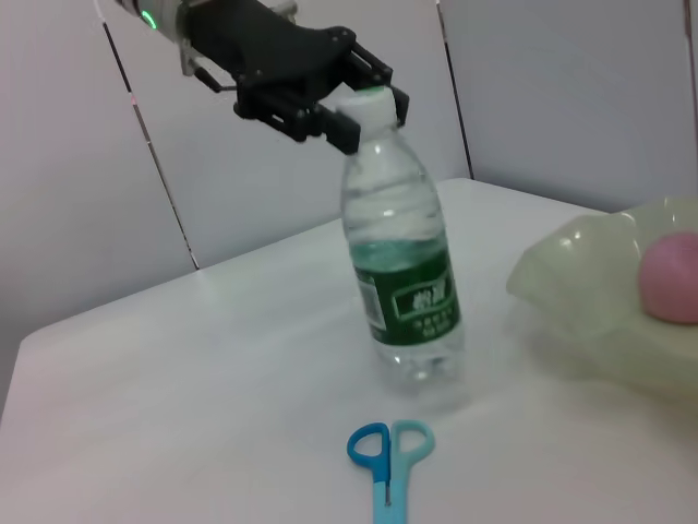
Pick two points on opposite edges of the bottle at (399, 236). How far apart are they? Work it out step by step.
True span ≈ 5.8 cm
Edges: (349, 247), (444, 228)
Apparent span = √((444 - 349)² + (247 - 228)²) = 97 px
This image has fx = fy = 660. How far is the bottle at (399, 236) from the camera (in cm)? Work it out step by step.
Depth = focal length × true span / apparent span = 660 × 5.8 / 97 = 39.5 cm
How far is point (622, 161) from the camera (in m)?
0.650
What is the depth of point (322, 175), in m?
0.877
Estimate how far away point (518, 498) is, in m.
0.344
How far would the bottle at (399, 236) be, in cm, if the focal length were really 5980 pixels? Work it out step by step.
Depth = focal length × true span / apparent span = 5980 × 5.8 / 97 = 357.6 cm
